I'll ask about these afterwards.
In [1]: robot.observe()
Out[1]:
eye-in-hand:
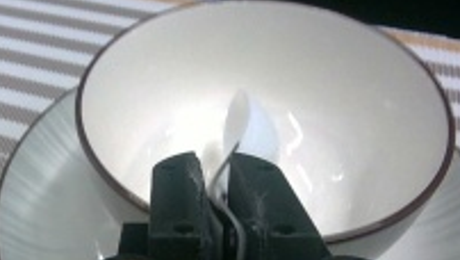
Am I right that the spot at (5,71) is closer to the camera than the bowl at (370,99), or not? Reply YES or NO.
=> NO.
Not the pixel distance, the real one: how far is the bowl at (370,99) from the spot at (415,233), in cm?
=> 5.6 centimetres.
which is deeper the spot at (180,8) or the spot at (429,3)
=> The spot at (429,3).
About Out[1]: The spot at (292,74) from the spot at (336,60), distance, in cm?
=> 1.7 centimetres.
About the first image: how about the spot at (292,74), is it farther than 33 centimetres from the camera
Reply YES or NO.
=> NO.
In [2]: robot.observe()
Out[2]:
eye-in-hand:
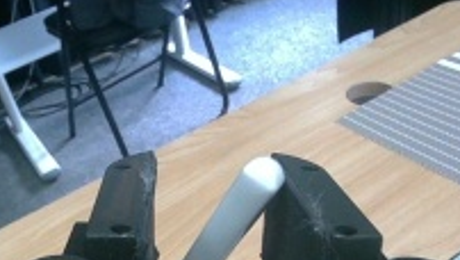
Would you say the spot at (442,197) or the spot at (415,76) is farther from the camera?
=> The spot at (415,76).
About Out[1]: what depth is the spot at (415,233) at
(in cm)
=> 19.5 centimetres.
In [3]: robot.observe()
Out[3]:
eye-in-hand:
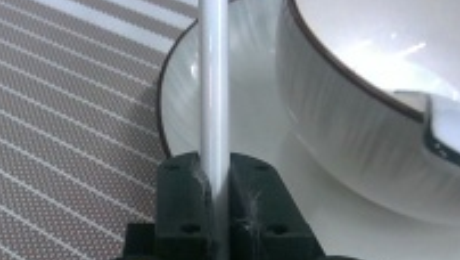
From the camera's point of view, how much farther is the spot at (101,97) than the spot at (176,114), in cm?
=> 3.8 centimetres.
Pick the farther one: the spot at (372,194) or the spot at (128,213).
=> The spot at (128,213).
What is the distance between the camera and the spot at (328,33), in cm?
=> 18.9 centimetres.
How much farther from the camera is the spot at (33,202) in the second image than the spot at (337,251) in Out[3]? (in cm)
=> 132.7 centimetres.
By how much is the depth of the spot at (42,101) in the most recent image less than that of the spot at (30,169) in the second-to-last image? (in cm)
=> 142.8 centimetres.
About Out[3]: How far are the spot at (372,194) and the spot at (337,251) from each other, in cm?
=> 2.8 centimetres.
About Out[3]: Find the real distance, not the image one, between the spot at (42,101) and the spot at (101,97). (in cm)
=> 2.6 centimetres.
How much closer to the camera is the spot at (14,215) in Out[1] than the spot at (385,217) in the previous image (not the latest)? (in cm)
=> 22.2 centimetres.
